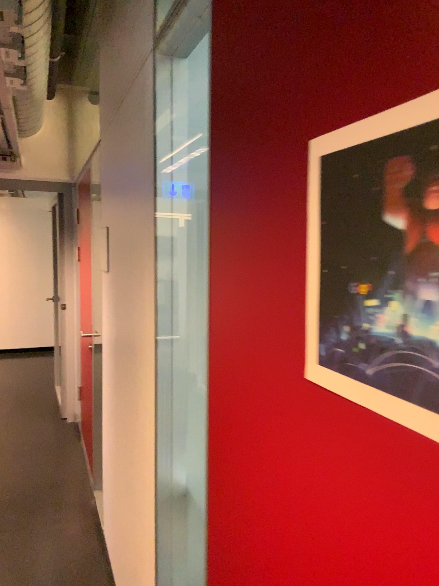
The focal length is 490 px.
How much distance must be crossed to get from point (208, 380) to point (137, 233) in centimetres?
89

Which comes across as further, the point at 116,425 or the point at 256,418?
the point at 116,425

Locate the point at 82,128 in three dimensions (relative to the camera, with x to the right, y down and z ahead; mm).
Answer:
(-1179, -1369, 4207)

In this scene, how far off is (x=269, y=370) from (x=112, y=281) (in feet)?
4.11

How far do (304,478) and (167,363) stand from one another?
0.80 m

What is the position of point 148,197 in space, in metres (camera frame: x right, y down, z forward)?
(-0.23, -0.29, 1.60)

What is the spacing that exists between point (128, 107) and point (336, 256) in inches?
58.7

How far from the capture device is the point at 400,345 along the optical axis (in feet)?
1.40

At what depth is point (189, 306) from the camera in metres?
1.35

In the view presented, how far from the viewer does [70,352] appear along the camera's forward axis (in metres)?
4.27

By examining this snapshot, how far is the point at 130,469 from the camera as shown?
1932 mm

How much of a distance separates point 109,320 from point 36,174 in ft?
9.01

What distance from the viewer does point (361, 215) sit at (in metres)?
0.48

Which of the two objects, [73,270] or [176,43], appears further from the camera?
[73,270]

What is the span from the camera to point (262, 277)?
27.4 inches

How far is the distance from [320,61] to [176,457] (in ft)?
3.68

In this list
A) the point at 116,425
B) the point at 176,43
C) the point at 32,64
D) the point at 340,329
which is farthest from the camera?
the point at 32,64

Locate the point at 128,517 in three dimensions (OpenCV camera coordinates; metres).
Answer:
(-0.37, 0.93, 1.97)

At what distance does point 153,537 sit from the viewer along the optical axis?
143 centimetres

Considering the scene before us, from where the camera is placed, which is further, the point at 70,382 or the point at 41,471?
the point at 70,382

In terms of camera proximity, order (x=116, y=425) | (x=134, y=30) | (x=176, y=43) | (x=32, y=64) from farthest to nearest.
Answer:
1. (x=32, y=64)
2. (x=116, y=425)
3. (x=134, y=30)
4. (x=176, y=43)

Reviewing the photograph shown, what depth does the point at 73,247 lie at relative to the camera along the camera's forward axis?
420cm

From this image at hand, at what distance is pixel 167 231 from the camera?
4.40 ft
